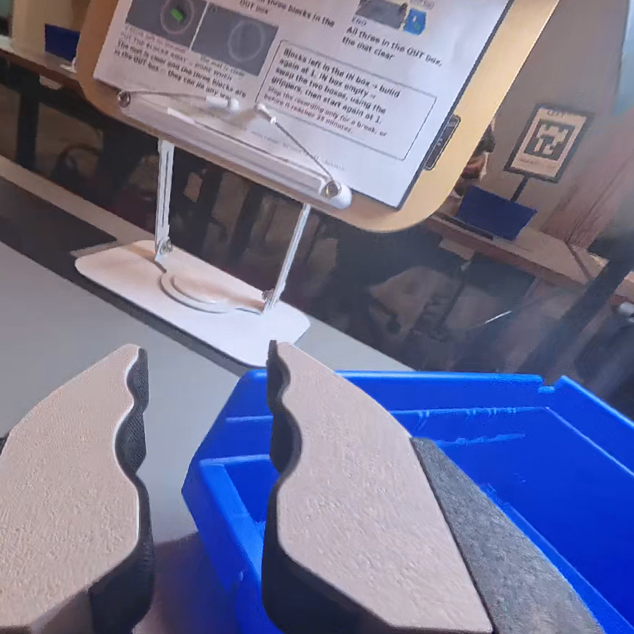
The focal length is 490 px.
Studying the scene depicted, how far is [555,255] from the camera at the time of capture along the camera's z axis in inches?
71.88

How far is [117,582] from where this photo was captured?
60mm

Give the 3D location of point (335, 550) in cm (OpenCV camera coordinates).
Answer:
(0.2, 3.5, 7.0)

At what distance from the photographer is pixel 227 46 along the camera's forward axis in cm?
41.9

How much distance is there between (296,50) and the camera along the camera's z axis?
16.35 inches

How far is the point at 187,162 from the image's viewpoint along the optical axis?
2.045 meters

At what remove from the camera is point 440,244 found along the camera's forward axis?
5.938 feet

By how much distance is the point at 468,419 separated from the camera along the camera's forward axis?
1.161ft

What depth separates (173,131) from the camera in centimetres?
41.4

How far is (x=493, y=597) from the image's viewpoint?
6.8cm
